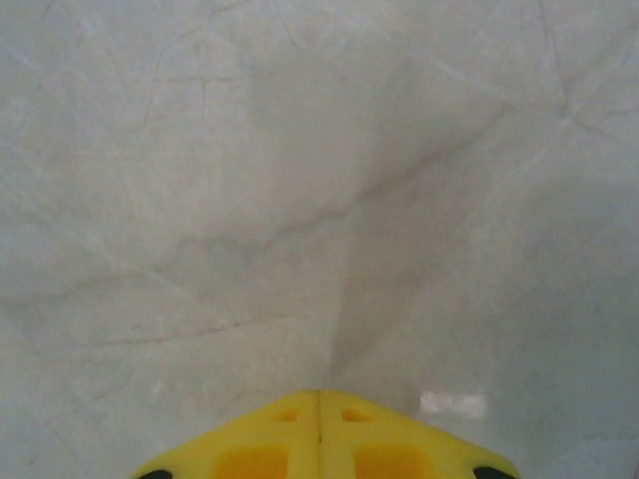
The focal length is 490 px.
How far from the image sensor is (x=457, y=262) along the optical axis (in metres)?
0.09

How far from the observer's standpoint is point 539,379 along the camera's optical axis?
94mm

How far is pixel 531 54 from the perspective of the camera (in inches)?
3.08

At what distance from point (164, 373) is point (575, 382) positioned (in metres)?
0.08

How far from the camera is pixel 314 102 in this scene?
0.267 feet

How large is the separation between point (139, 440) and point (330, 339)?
4.6 centimetres

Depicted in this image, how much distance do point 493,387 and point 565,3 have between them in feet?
0.23

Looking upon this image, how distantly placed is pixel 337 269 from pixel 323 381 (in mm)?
23

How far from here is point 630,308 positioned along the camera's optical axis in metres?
0.09

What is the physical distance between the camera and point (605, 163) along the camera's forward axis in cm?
8.3

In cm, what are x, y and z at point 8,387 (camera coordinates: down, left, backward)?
(3.0, 6.4, -9.8)

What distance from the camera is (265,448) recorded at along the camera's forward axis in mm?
71

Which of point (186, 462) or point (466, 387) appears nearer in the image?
point (186, 462)

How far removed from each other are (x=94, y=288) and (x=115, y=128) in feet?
0.10

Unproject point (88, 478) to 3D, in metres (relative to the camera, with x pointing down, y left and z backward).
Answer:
(0.051, 0.050, -0.103)

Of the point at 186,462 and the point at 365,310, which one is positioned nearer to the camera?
the point at 186,462

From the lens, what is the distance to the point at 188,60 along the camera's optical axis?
0.08m

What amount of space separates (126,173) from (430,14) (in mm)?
58

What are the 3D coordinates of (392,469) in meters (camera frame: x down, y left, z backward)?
(0.035, -0.011, -0.072)

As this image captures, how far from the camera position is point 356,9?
77 millimetres

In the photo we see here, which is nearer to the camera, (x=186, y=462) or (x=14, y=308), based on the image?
(x=186, y=462)
